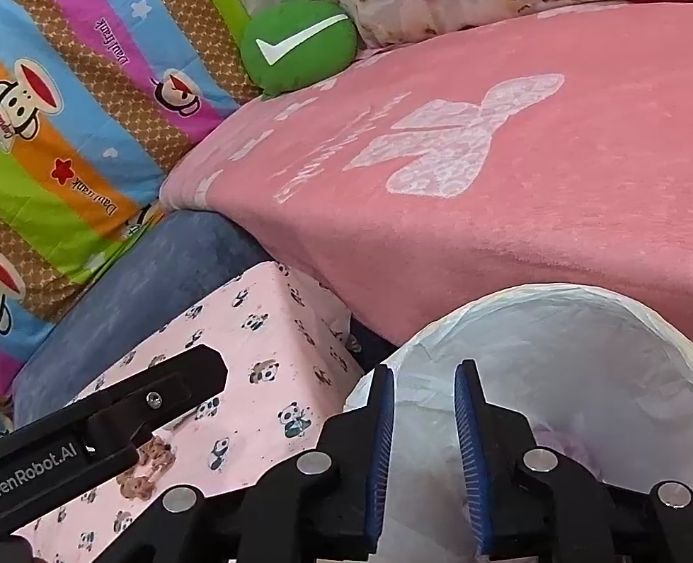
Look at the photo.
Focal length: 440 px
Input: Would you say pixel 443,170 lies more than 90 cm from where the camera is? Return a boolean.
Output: false
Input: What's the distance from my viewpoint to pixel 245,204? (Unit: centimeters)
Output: 71.4 cm
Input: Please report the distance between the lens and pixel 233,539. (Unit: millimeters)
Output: 68 mm
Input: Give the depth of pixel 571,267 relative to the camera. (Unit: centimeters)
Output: 28.3 cm
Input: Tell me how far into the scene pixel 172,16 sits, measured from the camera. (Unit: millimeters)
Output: 1013 mm
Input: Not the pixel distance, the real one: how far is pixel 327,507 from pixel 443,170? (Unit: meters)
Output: 0.400 m
